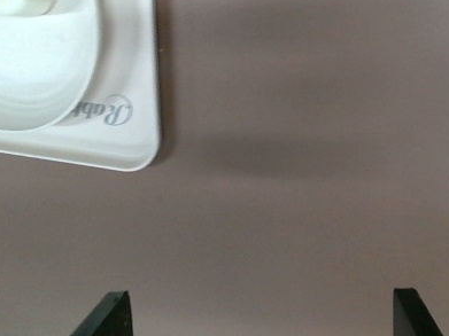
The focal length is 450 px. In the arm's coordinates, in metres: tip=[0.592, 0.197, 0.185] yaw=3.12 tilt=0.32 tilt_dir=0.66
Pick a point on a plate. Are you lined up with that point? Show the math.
Plate: pixel (24, 78)
Going straight down, the gripper lands at: (336, 141)
Gap right in the picture ≈ -0.264 m
Gap up in the picture ≈ 0.040 m
Picture right, in the arm's axes = (cos(yaw), sin(yaw)) = (cos(3.12), sin(3.12)) = (-1.000, 0.022)
Picture up, in the arm's axes = (-sin(yaw), cos(yaw)) = (-0.022, -1.000)
Move = gap right × picture right + gap up × picture up = -0.264 × (-1.000, 0.022) + 0.040 × (-0.022, -1.000) = (0.263, -0.046) m
Target = tip + move = (0.592, 0.197) + (0.263, -0.046) = (0.855, 0.151) m
Length of the move = √(0.263² + (-0.046)²) = 0.267 m
Lined up (within 0.02 m)? 0.267 ≥ 0.02, so no
